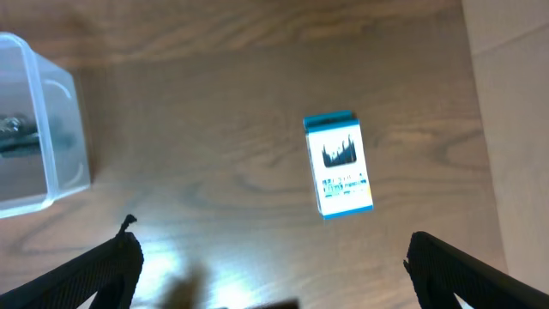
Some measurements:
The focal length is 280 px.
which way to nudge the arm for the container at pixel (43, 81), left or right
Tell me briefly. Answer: Left, I think.
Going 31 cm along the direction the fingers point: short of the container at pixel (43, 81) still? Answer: Nope
